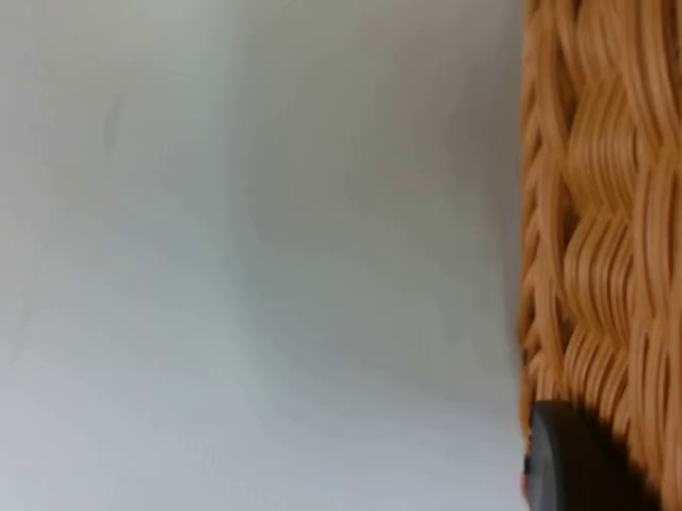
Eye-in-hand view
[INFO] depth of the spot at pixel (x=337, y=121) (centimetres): 16.4
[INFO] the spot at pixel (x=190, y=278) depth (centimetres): 16.4
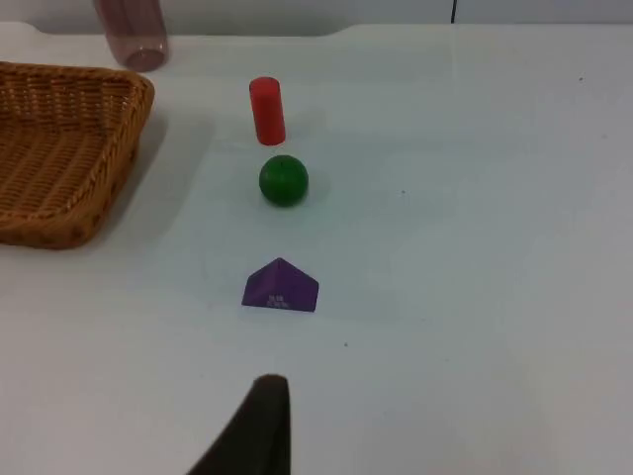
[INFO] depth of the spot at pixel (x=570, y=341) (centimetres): 43.9
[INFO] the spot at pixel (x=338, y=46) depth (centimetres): 70.8
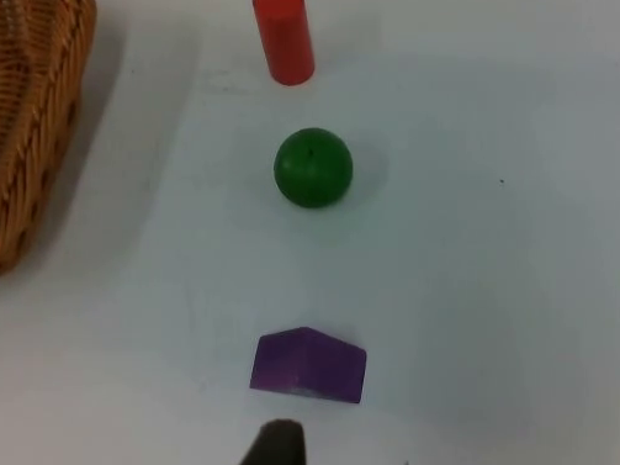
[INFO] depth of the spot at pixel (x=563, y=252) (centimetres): 40.9
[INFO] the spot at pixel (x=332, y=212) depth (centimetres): 43.3
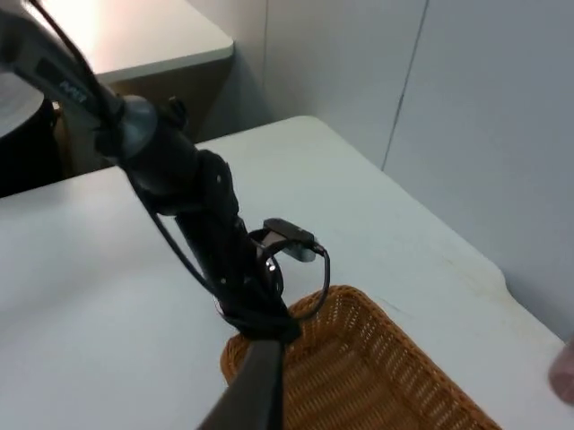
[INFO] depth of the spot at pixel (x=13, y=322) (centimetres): 66.7
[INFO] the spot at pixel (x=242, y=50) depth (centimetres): 131.1
